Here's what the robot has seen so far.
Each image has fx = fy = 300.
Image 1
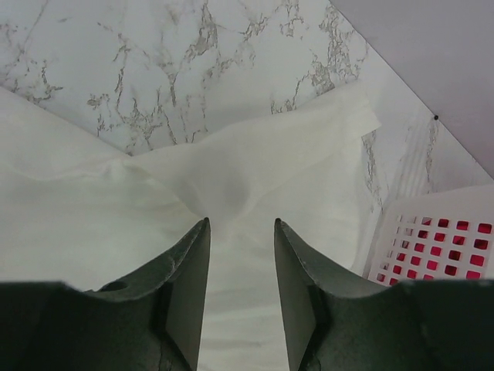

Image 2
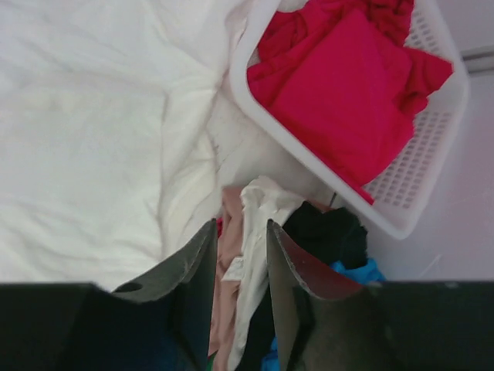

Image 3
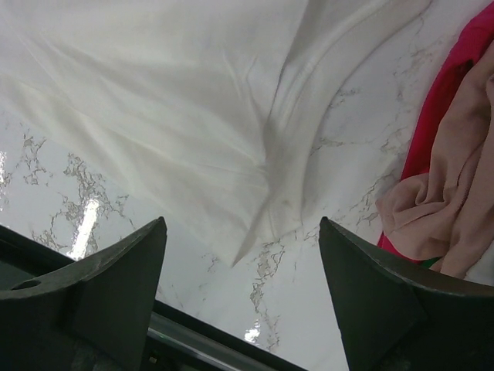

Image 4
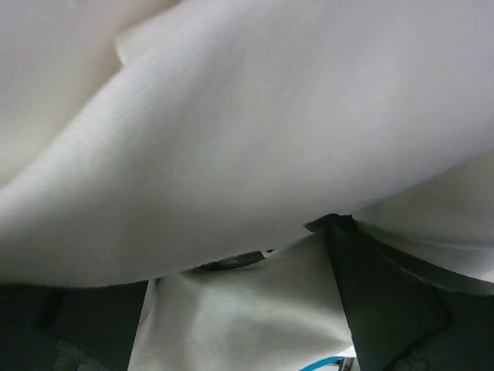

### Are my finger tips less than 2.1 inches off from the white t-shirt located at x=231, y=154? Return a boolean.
False

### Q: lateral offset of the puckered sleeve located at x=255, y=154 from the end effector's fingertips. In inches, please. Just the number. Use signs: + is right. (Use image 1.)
+0.3

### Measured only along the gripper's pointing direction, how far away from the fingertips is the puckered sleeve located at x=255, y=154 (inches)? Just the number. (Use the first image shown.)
2.6

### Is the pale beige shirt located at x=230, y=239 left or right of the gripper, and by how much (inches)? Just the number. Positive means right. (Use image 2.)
-0.6

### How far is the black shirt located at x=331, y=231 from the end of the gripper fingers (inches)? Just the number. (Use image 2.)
6.6

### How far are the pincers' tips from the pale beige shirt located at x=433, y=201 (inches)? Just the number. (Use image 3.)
4.3

